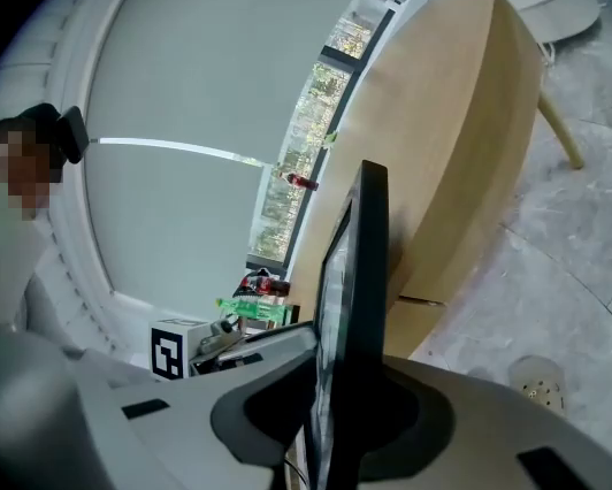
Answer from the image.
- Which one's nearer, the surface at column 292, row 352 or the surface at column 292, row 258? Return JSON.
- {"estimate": "surface at column 292, row 352"}
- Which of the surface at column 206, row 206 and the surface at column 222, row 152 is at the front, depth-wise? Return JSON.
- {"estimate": "surface at column 222, row 152"}
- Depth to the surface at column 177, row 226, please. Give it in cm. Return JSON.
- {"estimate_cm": 131.9}
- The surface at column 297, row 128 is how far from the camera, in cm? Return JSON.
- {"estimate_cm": 115.4}
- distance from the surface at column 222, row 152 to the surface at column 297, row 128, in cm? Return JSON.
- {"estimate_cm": 53.7}
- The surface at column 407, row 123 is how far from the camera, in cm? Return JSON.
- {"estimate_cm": 13.0}
